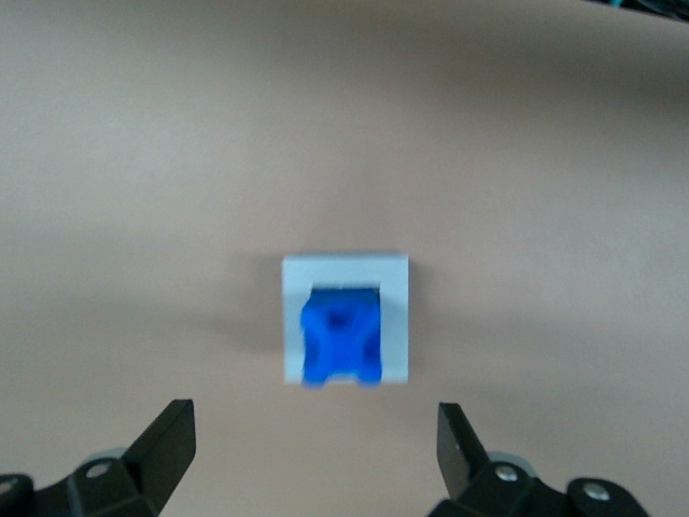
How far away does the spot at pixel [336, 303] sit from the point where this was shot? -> 28 centimeters.
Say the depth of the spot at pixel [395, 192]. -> 38 centimeters.
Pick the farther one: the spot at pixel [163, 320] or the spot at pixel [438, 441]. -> The spot at pixel [163, 320].
